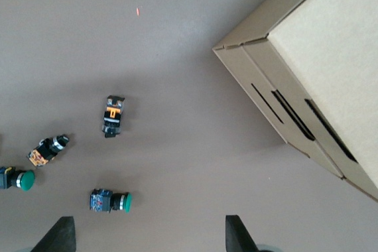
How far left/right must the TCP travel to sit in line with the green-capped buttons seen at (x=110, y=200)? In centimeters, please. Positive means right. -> -9.8
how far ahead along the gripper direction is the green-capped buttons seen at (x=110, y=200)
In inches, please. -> 12.9
